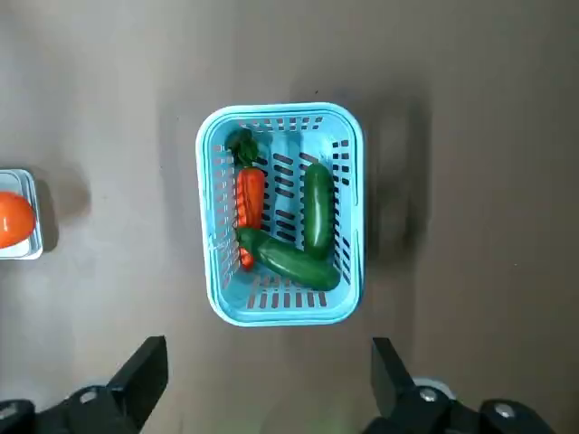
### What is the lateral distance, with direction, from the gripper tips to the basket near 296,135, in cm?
Right: 1.6 cm

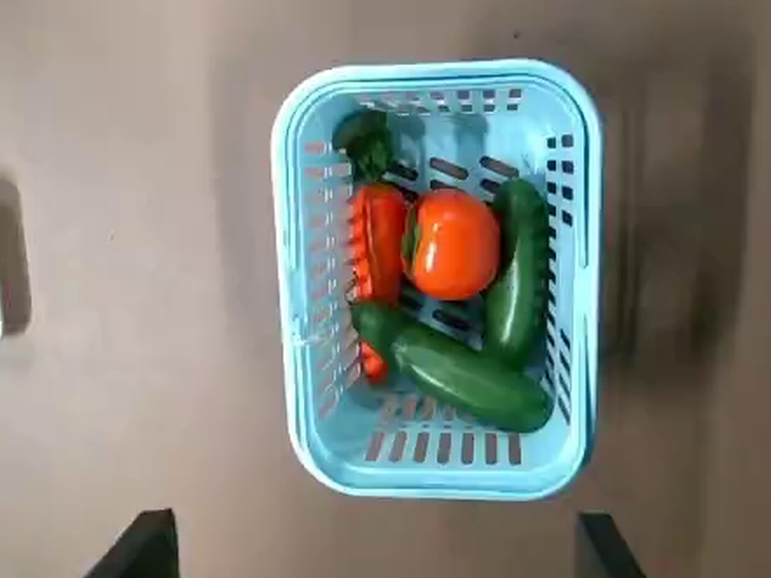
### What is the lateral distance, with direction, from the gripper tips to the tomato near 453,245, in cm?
Right: 3.3 cm

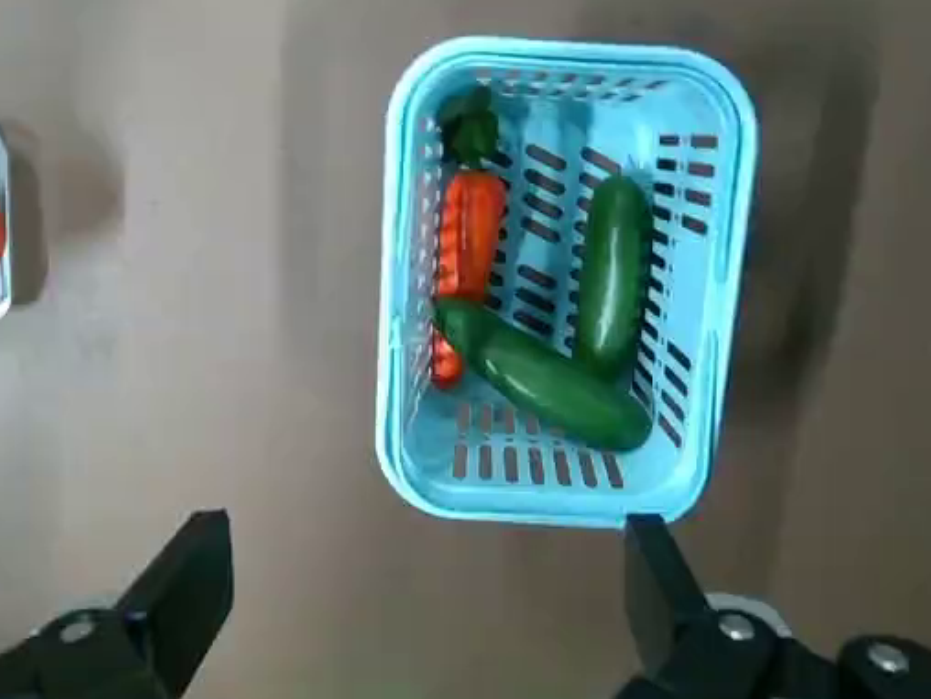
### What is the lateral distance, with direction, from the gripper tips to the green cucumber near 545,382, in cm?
Right: 5.7 cm

